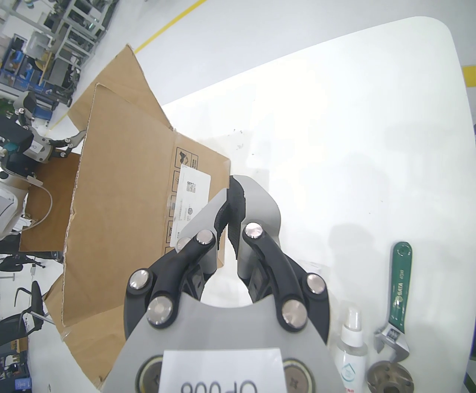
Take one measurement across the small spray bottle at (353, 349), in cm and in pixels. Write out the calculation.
True span ≈ 3.7 cm
Edges: (336, 348), (367, 351)
Span in pixels = √((367 − 336)² + (351 − 348)²) = 31 px
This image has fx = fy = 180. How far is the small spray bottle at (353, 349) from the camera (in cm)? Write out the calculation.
Distance from the camera = focal length × true span / span in pixels = 180 × 3.7 / 31 = 21.5 cm
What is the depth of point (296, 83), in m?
0.345
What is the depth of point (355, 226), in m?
0.255
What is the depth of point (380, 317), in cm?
21.9
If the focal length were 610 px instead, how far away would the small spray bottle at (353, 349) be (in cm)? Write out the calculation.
Distance from the camera = focal length × true span / span in pixels = 610 × 3.7 / 31 = 72.8 cm
